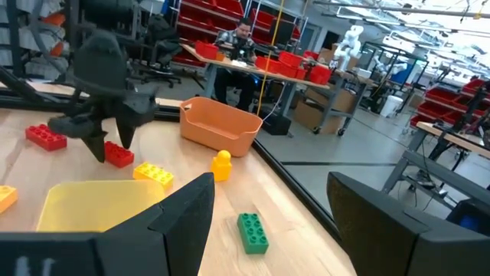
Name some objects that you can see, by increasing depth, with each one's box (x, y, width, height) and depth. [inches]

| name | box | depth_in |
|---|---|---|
| yellow toy brick | [0, 186, 18, 28] | 12.1 |
| yellow plastic container | [37, 180, 128, 52] | 12.4 |
| green toy brick | [237, 213, 32, 42] | 14.0 |
| yellow toy brick | [133, 163, 41, 29] | 16.5 |
| yellow toy figure | [211, 150, 21, 32] | 19.2 |
| orange plastic basket | [180, 97, 83, 60] | 27.7 |
| red plastic bin | [195, 41, 23, 19] | 94.7 |
| red plastic bin | [256, 57, 25, 17] | 111.1 |
| red plastic bin | [279, 51, 24, 17] | 113.1 |
| black office chair | [132, 15, 50, 73] | 139.0 |
| cardboard box | [305, 87, 51, 26] | 142.3 |
| cardboard box | [293, 98, 50, 36] | 148.0 |
| red plastic bin | [426, 88, 33, 17] | 184.0 |
| red plastic bin | [417, 101, 35, 17] | 188.6 |
| white bucket | [380, 95, 23, 22] | 197.4 |

